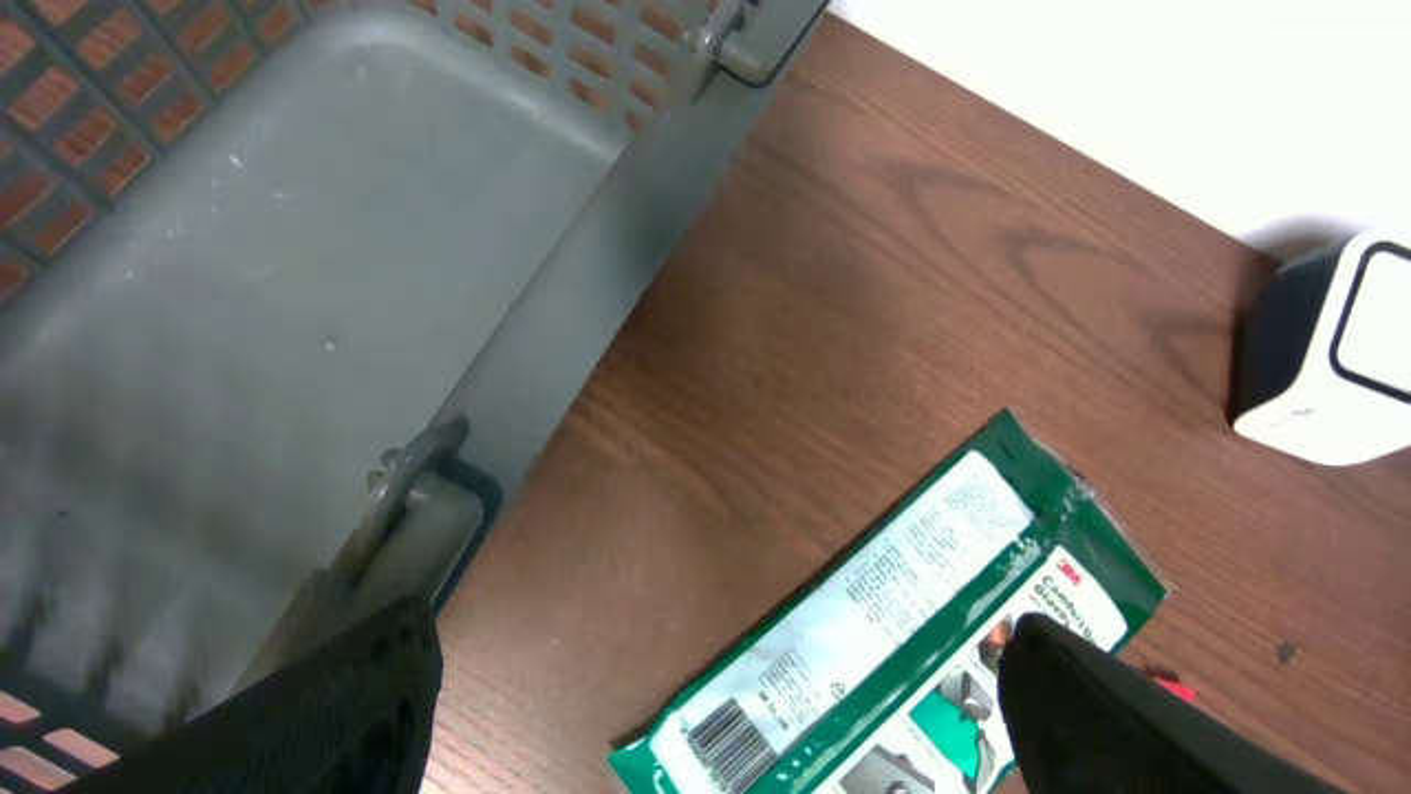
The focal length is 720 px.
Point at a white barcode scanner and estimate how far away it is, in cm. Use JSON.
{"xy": [1326, 367], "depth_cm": 40.9}
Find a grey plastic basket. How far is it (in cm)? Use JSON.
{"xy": [349, 199], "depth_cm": 38.2}
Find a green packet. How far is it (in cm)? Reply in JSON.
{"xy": [845, 704], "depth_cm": 35.7}
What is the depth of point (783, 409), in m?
0.41
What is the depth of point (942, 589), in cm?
38.6
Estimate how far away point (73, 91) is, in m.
0.30
